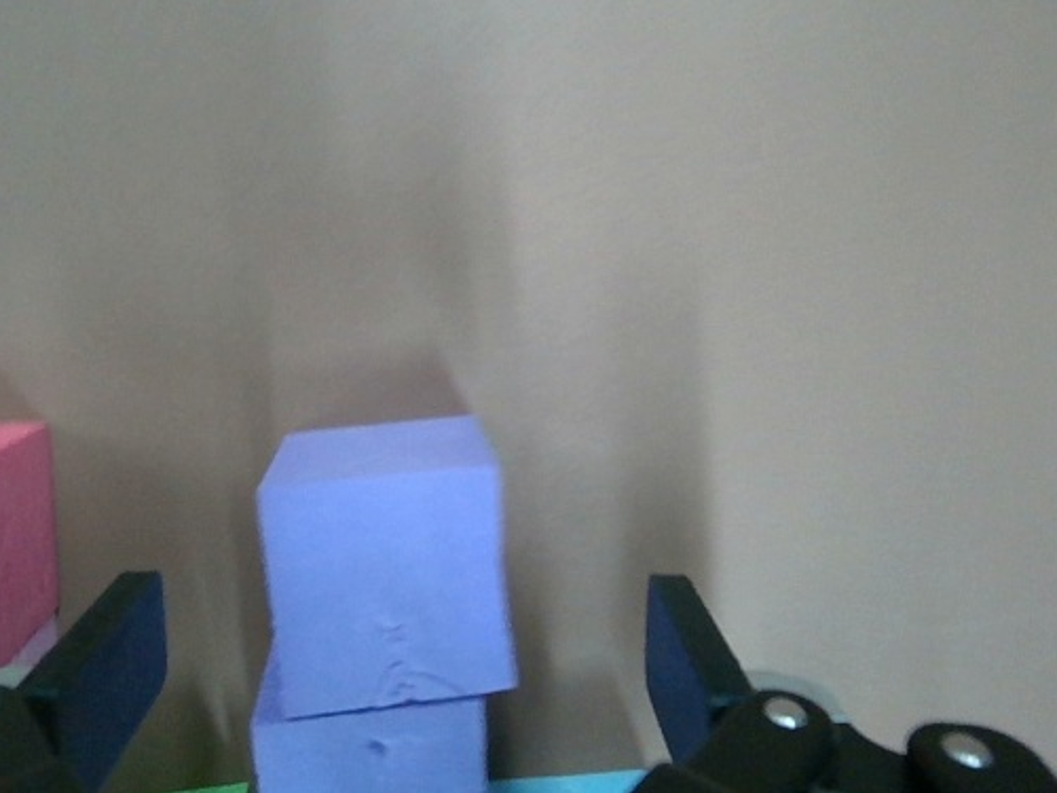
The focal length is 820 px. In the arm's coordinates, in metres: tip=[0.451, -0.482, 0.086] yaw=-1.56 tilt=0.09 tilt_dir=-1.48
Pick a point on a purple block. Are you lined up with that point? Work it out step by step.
Purple block: at (381, 514)
Where the gripper would land: (402, 555)
Offset right in the image ~ -0.005 m
Offset up in the image ~ 0.010 m
Image right, in the arm's axes = (cos(yaw), sin(yaw)) = (cos(-1.56), sin(-1.56)) = (0.011, -1.000)
Image up, in the arm's axes = (-sin(yaw), cos(yaw)) = (1.000, 0.011)
Move = offset right * image right + offset up * image up = -0.005 * (0.011, -1.000) + 0.010 * (1.000, 0.011) = (0.010, 0.005) m
Target = tip + move = (0.451, -0.482) + (0.010, 0.005) = (0.461, -0.477) m
Length of the move = sqrt(0.010**2 + 0.005**2) = 0.011 m
Lined up (within 0.02 m)? 0.011 < 0.02, so yes
